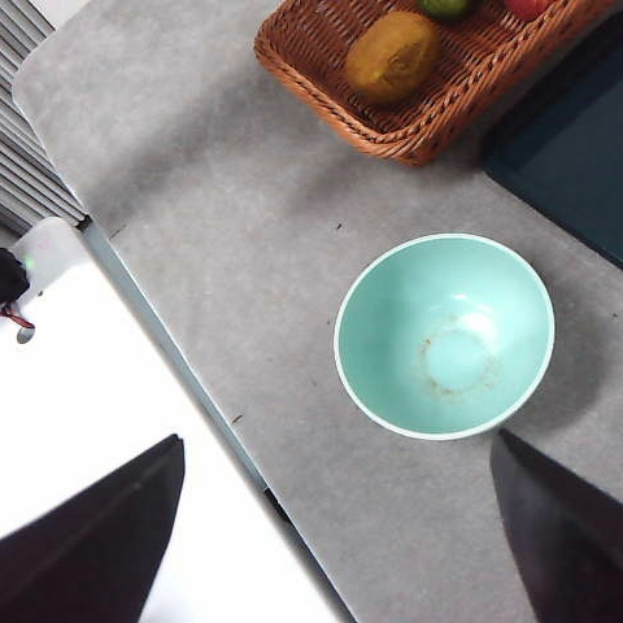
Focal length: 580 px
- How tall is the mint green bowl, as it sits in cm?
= 4.7
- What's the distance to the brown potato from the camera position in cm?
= 42.0
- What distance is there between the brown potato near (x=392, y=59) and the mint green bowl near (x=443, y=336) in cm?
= 20.4
